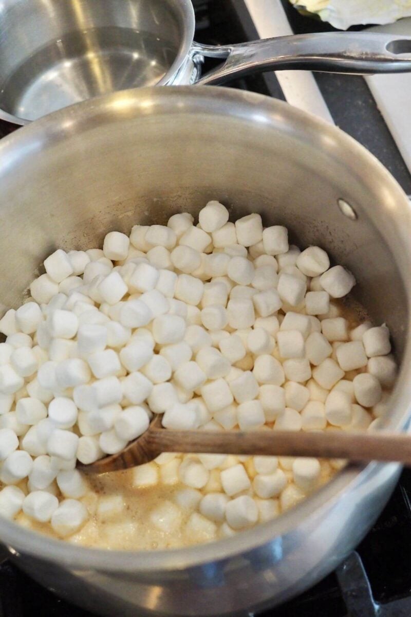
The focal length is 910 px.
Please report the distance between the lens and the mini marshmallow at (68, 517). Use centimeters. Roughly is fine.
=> 31
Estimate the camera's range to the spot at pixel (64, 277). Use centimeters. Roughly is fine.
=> 35
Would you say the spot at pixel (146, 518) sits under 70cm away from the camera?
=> yes
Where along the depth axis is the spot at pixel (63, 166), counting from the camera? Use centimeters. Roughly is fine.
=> 33
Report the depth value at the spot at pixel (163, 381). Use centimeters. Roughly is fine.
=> 33
